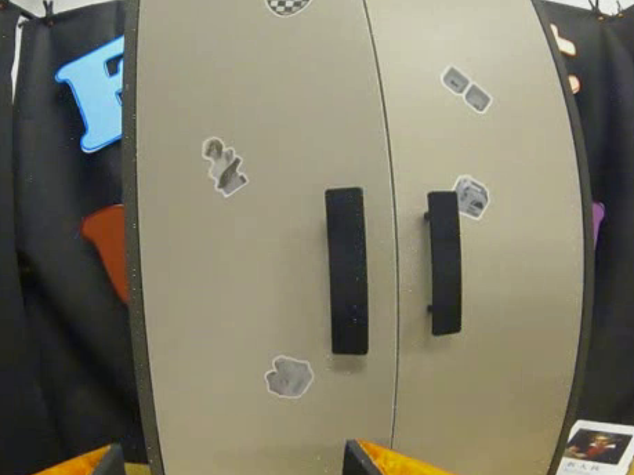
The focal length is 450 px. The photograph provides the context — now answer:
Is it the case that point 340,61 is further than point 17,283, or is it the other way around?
point 17,283

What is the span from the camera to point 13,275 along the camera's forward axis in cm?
90.4

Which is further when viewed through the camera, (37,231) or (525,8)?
(37,231)

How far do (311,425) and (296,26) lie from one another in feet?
1.325

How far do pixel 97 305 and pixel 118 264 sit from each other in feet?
0.460

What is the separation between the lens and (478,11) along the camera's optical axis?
390 mm

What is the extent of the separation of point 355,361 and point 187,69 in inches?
13.52

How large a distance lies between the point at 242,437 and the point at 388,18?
18.02 inches

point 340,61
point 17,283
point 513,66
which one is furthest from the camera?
point 17,283

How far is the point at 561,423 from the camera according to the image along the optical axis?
424 mm

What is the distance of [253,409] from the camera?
0.383 meters

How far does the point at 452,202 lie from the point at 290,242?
0.135m

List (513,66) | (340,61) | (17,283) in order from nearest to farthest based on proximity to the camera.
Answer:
(340,61) < (513,66) < (17,283)

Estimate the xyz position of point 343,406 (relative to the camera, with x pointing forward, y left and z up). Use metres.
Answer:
(0.361, -0.027, -0.164)

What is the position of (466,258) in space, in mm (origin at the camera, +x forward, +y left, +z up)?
(371, -129, -19)

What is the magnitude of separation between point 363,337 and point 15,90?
3.618 ft

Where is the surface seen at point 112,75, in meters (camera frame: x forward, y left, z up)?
(0.966, 0.491, 0.472)

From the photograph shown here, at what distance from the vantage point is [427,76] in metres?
0.357

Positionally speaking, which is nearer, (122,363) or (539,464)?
(539,464)

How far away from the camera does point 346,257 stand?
13.35 inches

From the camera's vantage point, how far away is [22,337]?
91.9cm

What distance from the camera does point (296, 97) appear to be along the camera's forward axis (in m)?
0.361

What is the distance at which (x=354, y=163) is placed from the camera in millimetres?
345
